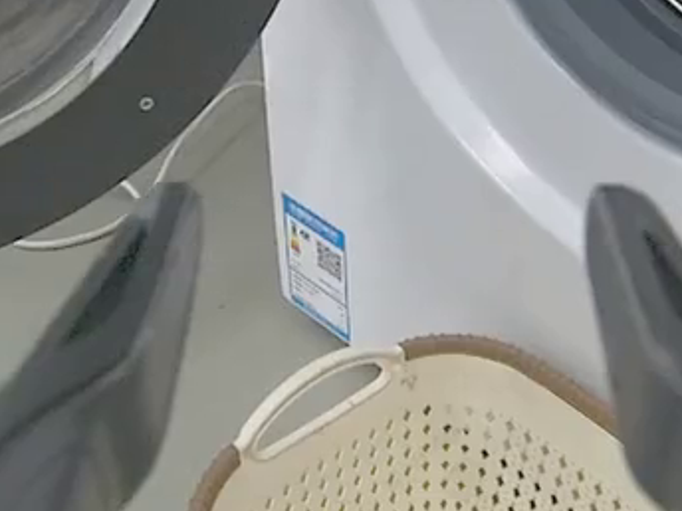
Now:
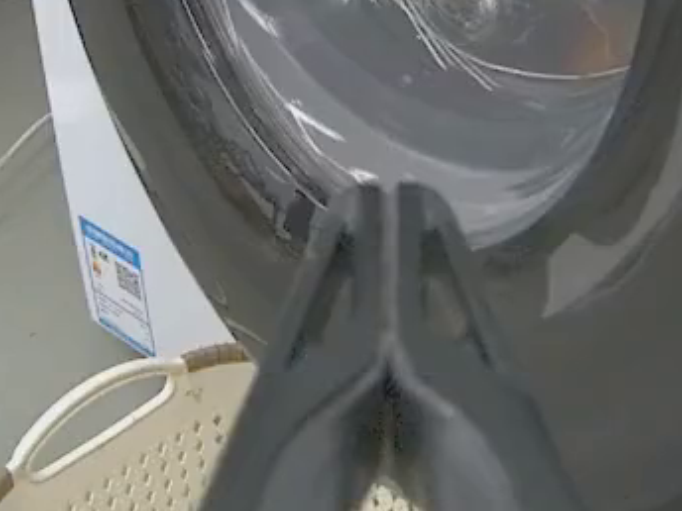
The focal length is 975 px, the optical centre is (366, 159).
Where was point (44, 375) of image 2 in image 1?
[235, 348]
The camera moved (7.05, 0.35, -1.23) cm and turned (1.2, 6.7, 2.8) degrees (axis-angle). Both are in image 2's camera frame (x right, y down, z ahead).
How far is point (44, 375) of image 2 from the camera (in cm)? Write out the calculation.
Match in image 1: (235, 348)
Lens distortion: small
With the camera's turn undone = (235, 348) rotated by (-1.2, -6.7, -2.8) degrees = (126, 383)
Shift in x = 126 − 44 = 82 px
Pixels from centre = 126 − 366 = -240 px
Depth = (focal length × move right − pixels from centre × move ahead) / shift = (975 × 7.05 − (-240) × (-1.23)) / 82 = (6873.75 − 295.2) / 82 = 6578.55 / 82 = 80.2 cm
